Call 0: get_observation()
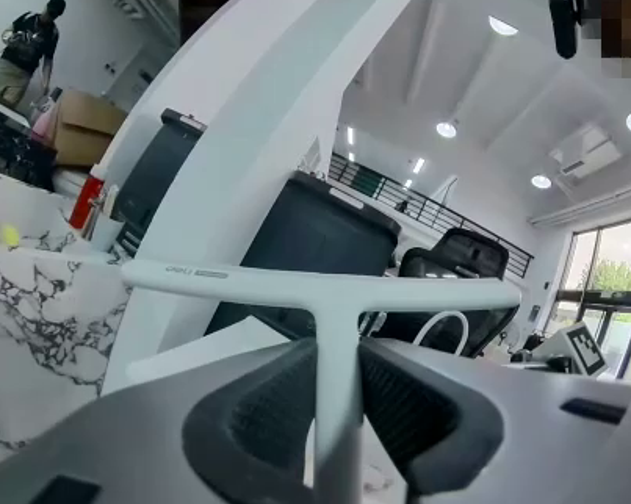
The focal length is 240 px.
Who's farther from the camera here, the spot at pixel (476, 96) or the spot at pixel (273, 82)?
spot at pixel (476, 96)
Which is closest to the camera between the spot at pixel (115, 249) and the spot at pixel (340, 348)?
spot at pixel (340, 348)
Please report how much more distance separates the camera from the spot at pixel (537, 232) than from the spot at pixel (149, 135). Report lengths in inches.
168.1
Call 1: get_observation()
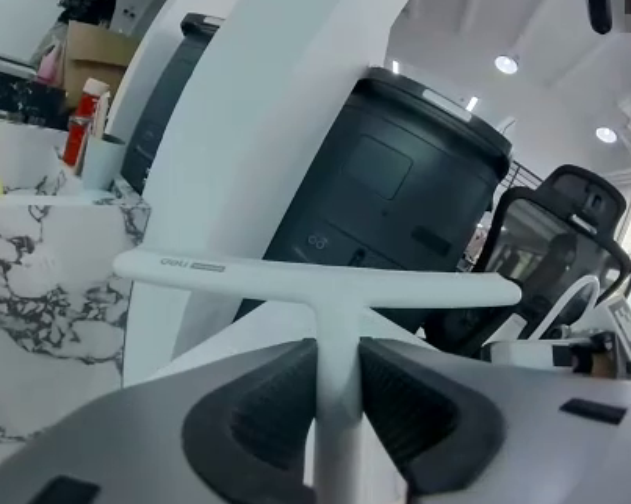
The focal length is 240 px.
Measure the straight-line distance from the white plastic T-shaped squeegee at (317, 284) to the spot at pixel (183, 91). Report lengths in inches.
18.5
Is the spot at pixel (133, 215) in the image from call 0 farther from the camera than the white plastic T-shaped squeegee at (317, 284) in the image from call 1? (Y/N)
Y.
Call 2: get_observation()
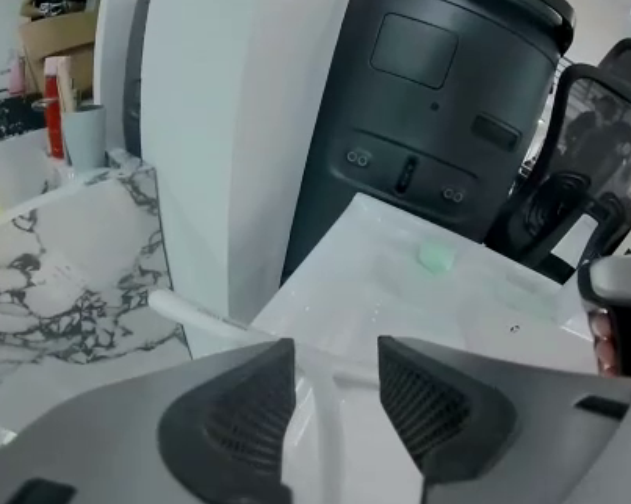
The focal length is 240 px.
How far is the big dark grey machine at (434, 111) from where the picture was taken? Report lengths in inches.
15.3
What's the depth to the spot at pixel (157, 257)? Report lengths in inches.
16.9
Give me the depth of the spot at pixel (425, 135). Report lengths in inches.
16.5
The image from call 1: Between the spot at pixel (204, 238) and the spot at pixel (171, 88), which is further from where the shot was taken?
spot at pixel (171, 88)
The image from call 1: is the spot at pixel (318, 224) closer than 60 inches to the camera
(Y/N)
Y.
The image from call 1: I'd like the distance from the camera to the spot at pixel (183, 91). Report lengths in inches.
14.1
